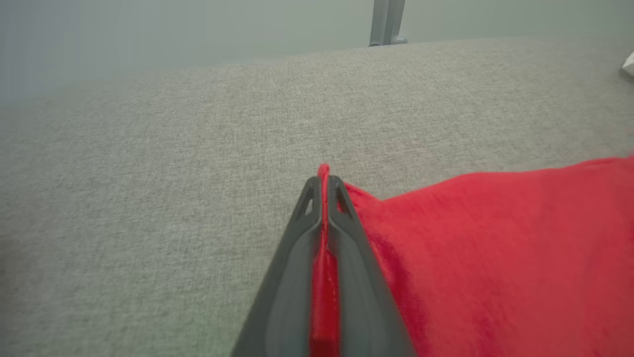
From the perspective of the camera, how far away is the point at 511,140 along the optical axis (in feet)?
0.415

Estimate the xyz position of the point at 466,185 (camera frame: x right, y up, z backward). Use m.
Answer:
(0.070, -0.006, -0.111)

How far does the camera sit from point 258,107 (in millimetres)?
155

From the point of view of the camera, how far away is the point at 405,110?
0.146 m

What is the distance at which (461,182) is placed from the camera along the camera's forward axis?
0.367 ft

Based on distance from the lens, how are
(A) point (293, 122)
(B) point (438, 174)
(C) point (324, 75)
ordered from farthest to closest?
1. (C) point (324, 75)
2. (A) point (293, 122)
3. (B) point (438, 174)

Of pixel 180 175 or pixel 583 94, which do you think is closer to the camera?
pixel 180 175

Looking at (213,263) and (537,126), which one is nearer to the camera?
(213,263)

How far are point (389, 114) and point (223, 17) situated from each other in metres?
0.422

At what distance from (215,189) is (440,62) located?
17.9 cm

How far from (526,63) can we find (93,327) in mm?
287

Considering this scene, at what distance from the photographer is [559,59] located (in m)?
0.179

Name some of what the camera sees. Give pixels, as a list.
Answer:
- shirt (495, 258)

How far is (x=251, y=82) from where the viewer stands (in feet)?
0.576

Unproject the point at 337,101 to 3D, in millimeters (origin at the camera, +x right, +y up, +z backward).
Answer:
(14, 45, -155)

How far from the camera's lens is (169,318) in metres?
0.083

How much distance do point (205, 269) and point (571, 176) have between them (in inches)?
6.62

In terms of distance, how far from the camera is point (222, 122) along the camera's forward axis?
5.82 inches
